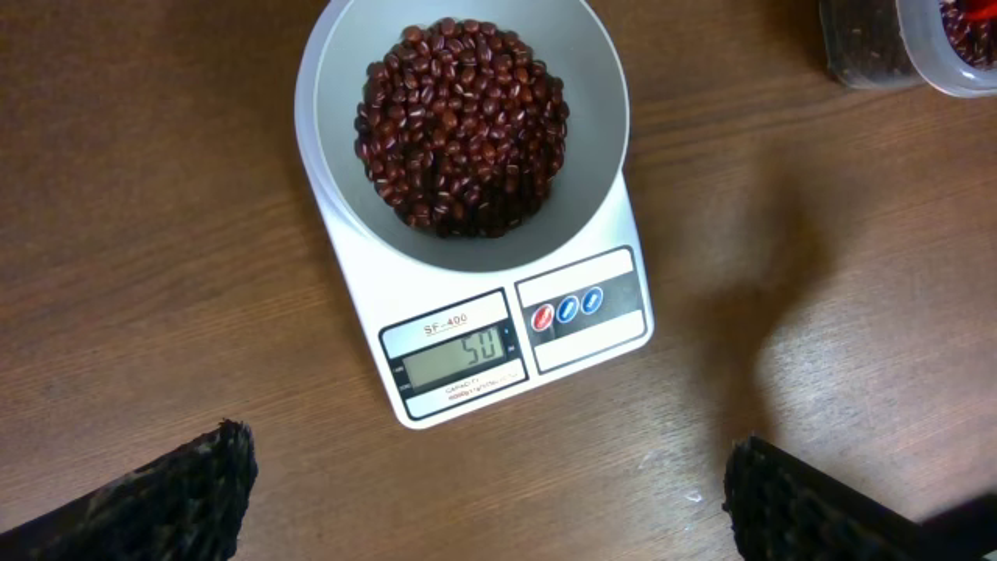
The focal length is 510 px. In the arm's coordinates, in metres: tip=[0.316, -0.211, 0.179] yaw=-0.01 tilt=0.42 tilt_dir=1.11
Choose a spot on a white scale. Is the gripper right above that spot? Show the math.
White scale: at (479, 335)
Going straight down, the gripper lands at: (434, 321)
Error right in the image ≈ 0.023 m
Error up in the image ≈ -0.008 m
Image right, in the arm's axes = (cos(yaw), sin(yaw)) = (cos(-0.01), sin(-0.01)) = (1.000, -0.010)
Image up, in the arm's axes = (-sin(yaw), cos(yaw)) = (0.010, 1.000)
Move = error right · image right + error up · image up = 0.023 · (1.000, -0.010) + (-0.008) · (0.010, 1.000) = (0.023, -0.008) m
Target = tip + move = (0.316, -0.211) + (0.023, -0.008) = (0.339, -0.219) m
Length of the move = √(0.023² + (-0.008)²) = 0.024 m
Lined up (within 0.02 m)? 0.024 ≥ 0.02, so no
